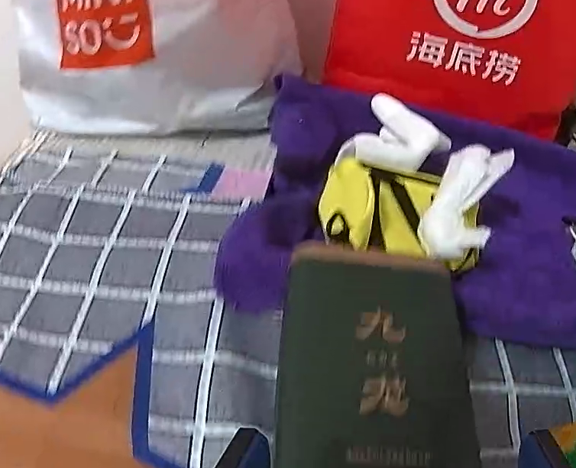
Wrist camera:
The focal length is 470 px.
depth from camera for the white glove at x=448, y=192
Approx. 28.0 centimetres.
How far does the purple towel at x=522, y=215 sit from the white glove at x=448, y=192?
Approx. 11.2 centimetres.
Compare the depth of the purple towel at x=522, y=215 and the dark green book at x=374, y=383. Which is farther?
The purple towel.
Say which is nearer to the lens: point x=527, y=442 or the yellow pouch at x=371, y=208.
Point x=527, y=442.
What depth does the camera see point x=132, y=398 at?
Approx. 22.2 centimetres.
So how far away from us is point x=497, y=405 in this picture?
Approx. 22.8 centimetres.
